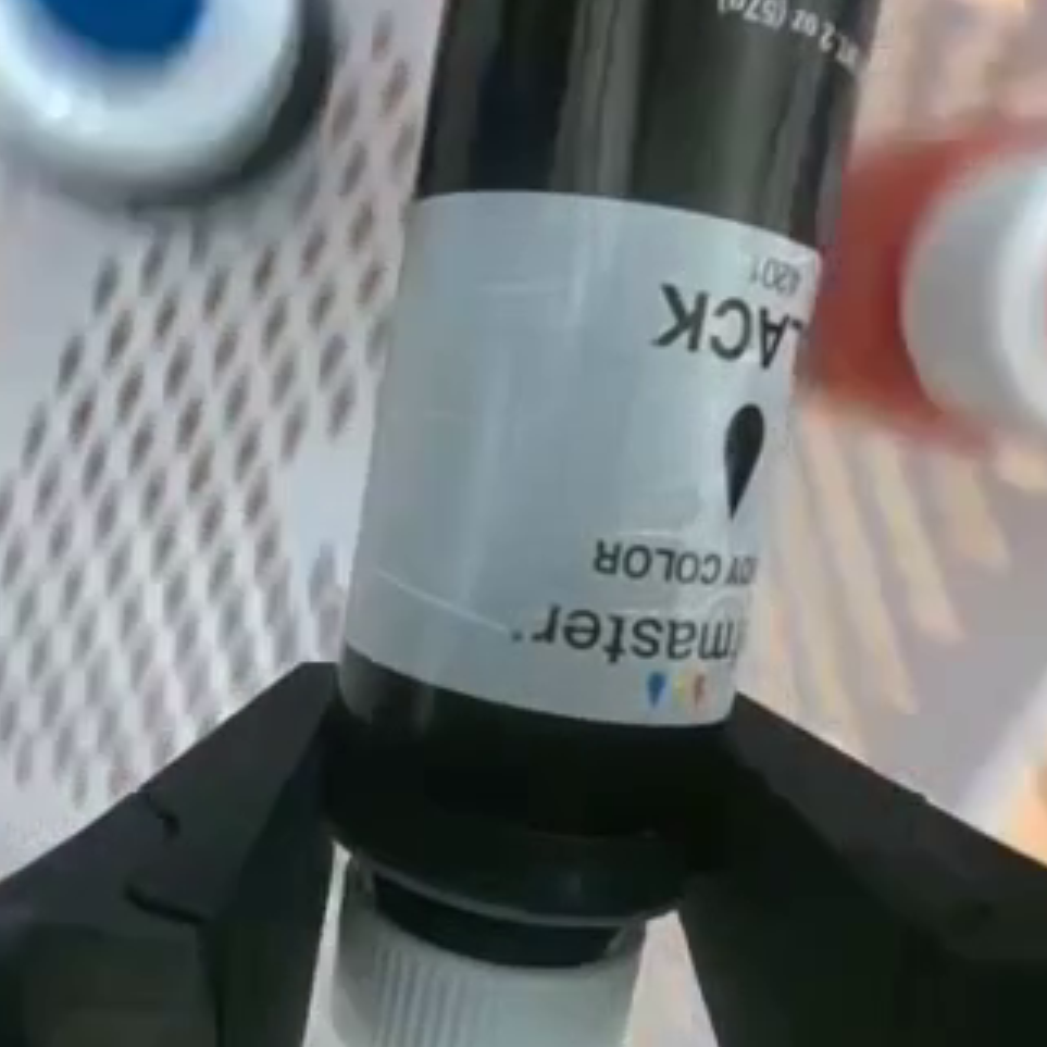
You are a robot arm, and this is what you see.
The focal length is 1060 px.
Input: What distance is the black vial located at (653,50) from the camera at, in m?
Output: 0.072 metres
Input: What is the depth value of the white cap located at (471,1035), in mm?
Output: 85 millimetres
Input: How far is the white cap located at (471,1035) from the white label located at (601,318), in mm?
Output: 57 millimetres
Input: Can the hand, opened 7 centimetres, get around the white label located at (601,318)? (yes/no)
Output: yes
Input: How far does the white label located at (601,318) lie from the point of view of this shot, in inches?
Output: 2.9 inches
